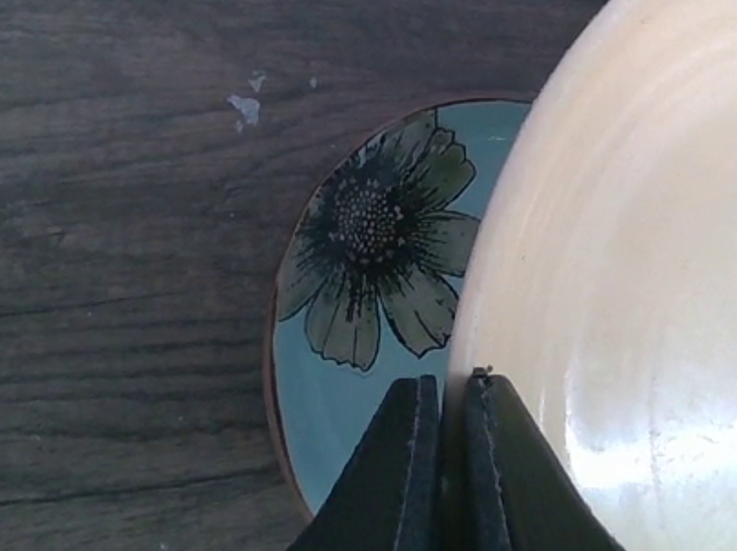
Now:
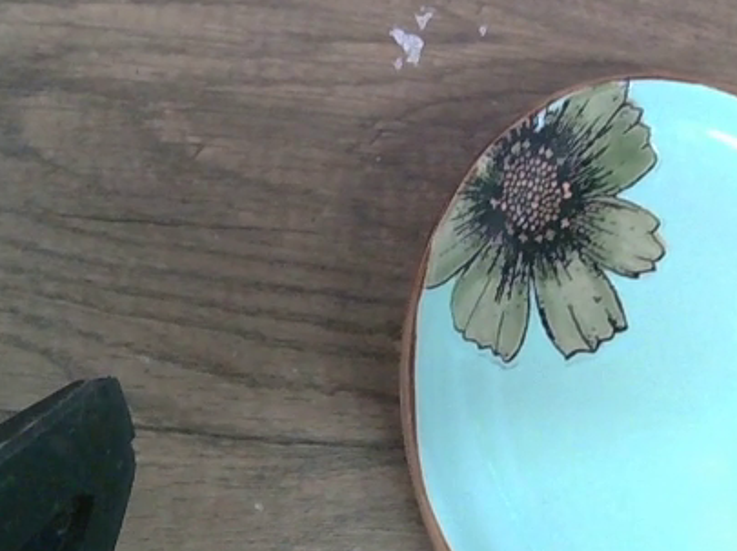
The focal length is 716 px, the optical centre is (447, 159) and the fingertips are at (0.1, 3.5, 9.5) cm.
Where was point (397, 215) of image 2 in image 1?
[256, 262]
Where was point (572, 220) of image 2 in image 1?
[407, 238]
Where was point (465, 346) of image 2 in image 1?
[325, 365]
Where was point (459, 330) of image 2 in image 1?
[317, 351]
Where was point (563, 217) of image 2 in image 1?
[398, 236]
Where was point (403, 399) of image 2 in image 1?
[270, 418]
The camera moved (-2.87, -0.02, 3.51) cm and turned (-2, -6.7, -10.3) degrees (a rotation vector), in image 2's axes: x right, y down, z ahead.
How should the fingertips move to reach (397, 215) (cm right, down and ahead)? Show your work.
Match in image 1: (256, 262)
Lens distortion: small
Corrected for the turn = (256, 262) rotated by (2, 6.7, 10.3) degrees = (331, 207)
Disparity in x = 331 - 397 = -66 px
Pixels from centre = 331 - 447 = -116 px
Depth = (focal length * move right - pixels from centre * move ahead) / disparity = (716 * (-2.87) - (-116) * 3.51) / (-66) = (-2054.92 - (-407.16)) / (-66) = -1647.76 / (-66) = 25.0 cm
Right of the camera = (x - centre x) * depth / focal length = (397 - 447) * 25.0 / 716 = -1.7 cm
Down from the camera = (y - centre y) * depth / focal length = (215 - 159) * 25.0 / 716 = 2.0 cm
From the fingertips = (right, down, depth) - fingertips = (-1.7, 2.0, 25.0) - (0.1, 3.5, 9.5) = (-1.8, -1.5, 15.5) cm
Is that point where the fingertips would close? no
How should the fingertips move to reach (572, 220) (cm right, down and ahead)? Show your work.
Match in image 1: (407, 238)
Lens distortion: small
Corrected for the turn = (407, 238) rotated by (2, 6.7, 10.3) degrees = (479, 212)
Disparity in x = 479 - 572 = -93 px
Pixels from centre = 479 - 447 = 32 px
Depth = (focal length * move right - pixels from centre * move ahead) / disparity = (716 * (-2.87) - 32 * 3.51) / (-93) = (-2054.92 - 112.32) / (-93) = -2167.24 / (-93) = 23.3 cm
Right of the camera = (x - centre x) * depth / focal length = (572 - 447) * 23.3 / 716 = 4.1 cm
Down from the camera = (y - centre y) * depth / focal length = (220 - 159) * 23.3 / 716 = 2.0 cm
From the fingertips = (right, down, depth) - fingertips = (4.1, 2.0, 23.3) - (0.1, 3.5, 9.5) = (4.0, -1.5, 13.8) cm
Is that point where the fingertips would close? no
